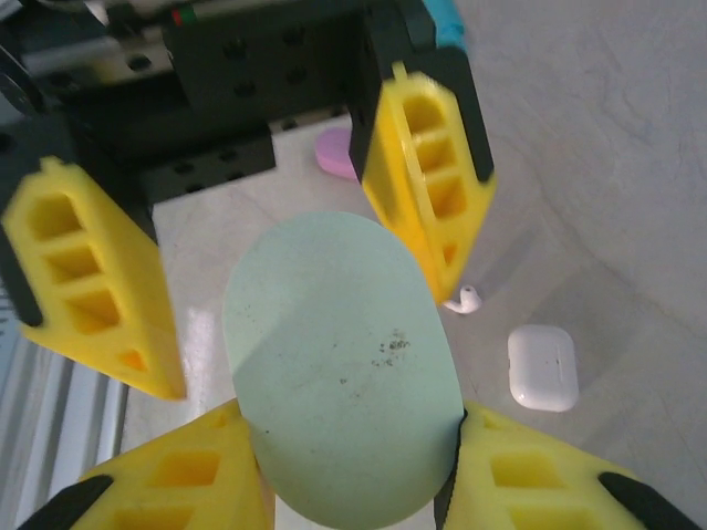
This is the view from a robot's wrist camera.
1. What is the range offset of the white case near column 542, row 367 behind the surface at column 350, row 229? (in cm) Leave out the unit.
21.2
2. Find out if the pink case near column 336, row 154 is farther than 24 centimetres from the camera
yes
3. How far back from the lens is the surface at column 340, row 259? (in cm) Leave out the unit.
8.3
4. Give the depth of the surface at column 498, row 477 relative to the camera. (in cm) Leave out the unit.
7.0
5. Ranking the surface at column 194, row 343 and the surface at column 299, row 428 by distance from the camera, which comes out farther?
surface at column 194, row 343
6. Please report the distance between the lens and the surface at column 397, row 494. (in cm) Leave out the unit.
7.8
